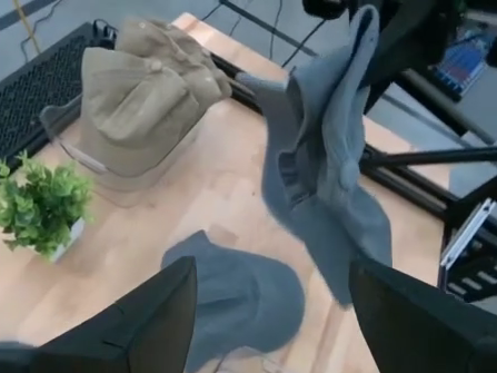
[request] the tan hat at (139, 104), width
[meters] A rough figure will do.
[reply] 0.17 meters
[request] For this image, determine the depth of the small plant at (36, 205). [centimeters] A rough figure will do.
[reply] 39 centimeters
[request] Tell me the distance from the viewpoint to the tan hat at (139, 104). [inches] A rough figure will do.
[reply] 20 inches
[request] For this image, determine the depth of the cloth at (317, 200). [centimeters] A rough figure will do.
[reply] 24 centimeters
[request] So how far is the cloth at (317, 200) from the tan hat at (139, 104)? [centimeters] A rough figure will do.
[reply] 35 centimeters
